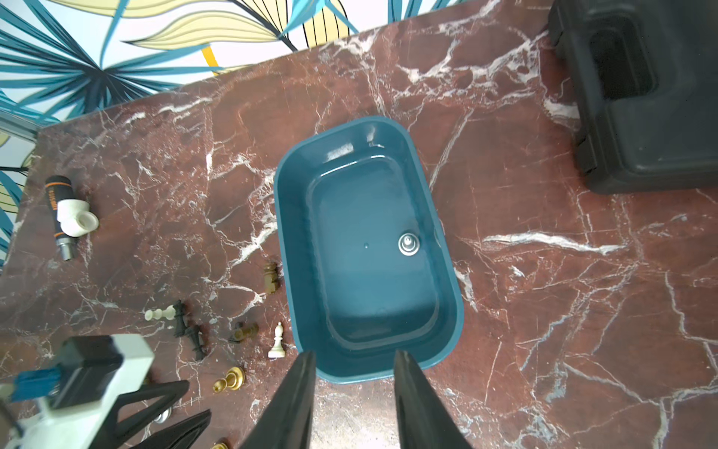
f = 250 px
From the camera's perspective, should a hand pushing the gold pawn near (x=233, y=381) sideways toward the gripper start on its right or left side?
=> Left.
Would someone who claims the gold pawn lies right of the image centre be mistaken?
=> Yes.
